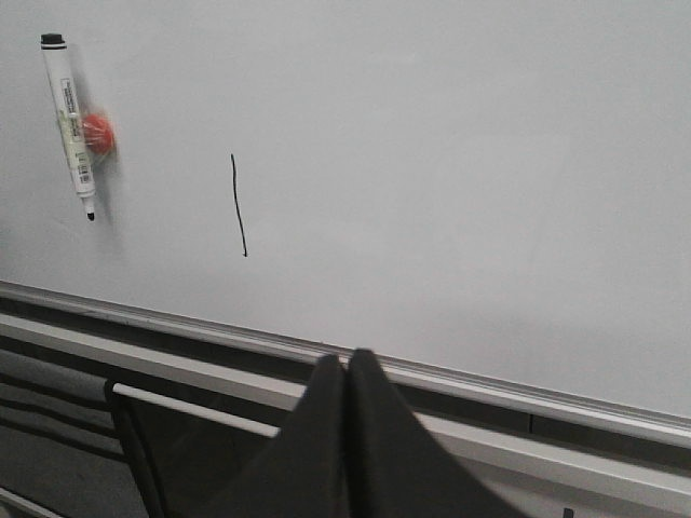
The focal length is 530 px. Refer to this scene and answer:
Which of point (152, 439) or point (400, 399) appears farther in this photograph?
point (152, 439)

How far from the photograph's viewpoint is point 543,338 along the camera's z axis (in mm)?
321

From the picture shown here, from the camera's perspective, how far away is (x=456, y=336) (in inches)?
13.67

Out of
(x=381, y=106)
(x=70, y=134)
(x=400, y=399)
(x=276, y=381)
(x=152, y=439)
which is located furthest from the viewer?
(x=152, y=439)

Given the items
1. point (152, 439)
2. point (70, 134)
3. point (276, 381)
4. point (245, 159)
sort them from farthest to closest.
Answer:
point (152, 439), point (276, 381), point (70, 134), point (245, 159)

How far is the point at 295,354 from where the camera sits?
1.356 ft

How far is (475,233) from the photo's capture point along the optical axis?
0.310 metres

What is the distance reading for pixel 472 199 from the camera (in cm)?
30.2

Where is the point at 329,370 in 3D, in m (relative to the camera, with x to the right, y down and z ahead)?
(-0.004, 0.024, 0.101)

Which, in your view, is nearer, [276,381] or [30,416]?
[276,381]

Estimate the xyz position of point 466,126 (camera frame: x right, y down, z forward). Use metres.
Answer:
(0.063, -0.065, 0.286)

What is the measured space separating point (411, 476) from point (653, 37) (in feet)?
0.794

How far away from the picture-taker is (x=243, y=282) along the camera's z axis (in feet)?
1.336

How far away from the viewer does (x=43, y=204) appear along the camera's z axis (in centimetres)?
46.9

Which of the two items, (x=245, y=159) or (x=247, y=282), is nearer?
(x=245, y=159)

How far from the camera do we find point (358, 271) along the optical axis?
1.171 feet

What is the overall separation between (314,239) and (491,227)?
0.120 meters

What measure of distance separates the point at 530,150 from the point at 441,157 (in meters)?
0.048

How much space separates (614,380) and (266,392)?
266mm

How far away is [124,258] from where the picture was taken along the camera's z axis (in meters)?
0.454

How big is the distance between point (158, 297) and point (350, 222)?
0.210m

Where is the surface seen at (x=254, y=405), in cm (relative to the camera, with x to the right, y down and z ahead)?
(-8.5, 14.0, 47.2)

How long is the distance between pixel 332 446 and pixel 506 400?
29.7 cm
